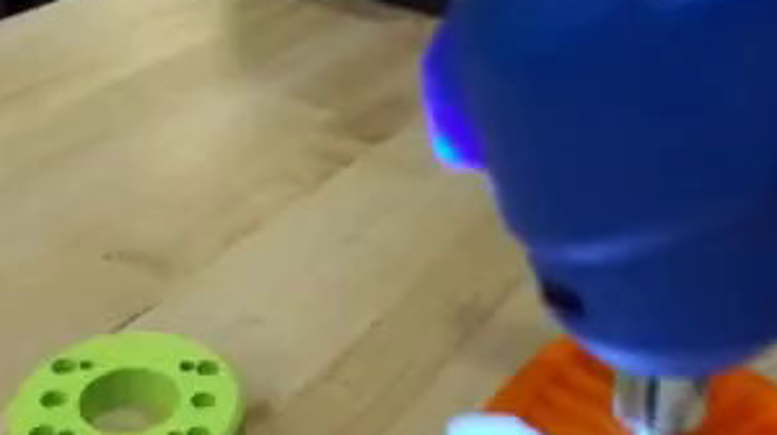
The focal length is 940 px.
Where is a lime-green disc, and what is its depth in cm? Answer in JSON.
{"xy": [128, 410], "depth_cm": 39.2}
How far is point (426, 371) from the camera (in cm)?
43.1
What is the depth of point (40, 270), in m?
0.464
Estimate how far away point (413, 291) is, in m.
0.478
